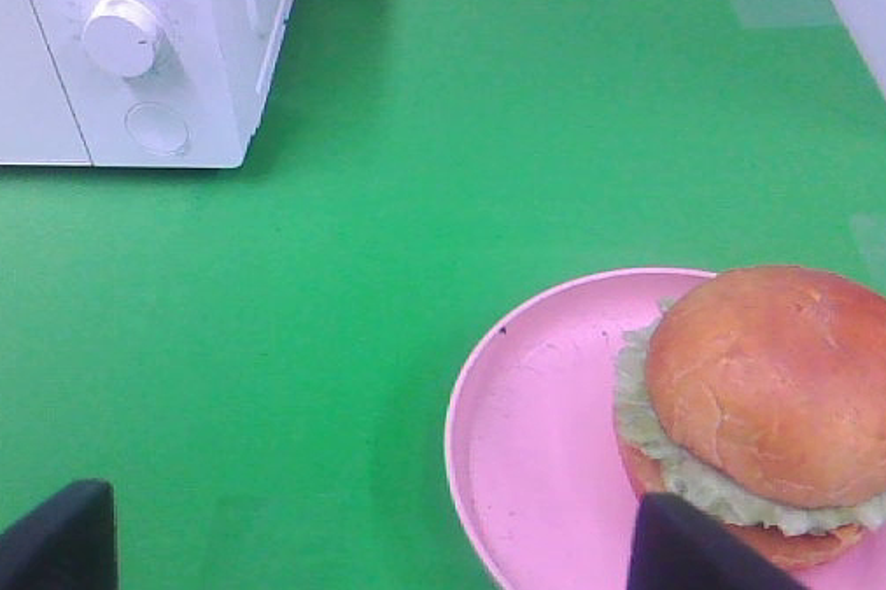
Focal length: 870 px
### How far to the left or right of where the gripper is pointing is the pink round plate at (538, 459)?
To be in line with the pink round plate at (538, 459), the fingertips should slide 8 cm to the right.

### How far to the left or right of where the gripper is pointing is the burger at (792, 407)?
To be in line with the burger at (792, 407), the fingertips should slide 15 cm to the right.

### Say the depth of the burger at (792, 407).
The distance between the lens and the burger at (792, 407) is 30 cm.

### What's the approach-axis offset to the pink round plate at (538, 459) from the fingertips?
Moving straight along its axis, the tool tip reaches the level of the pink round plate at (538, 459) after 25 cm.

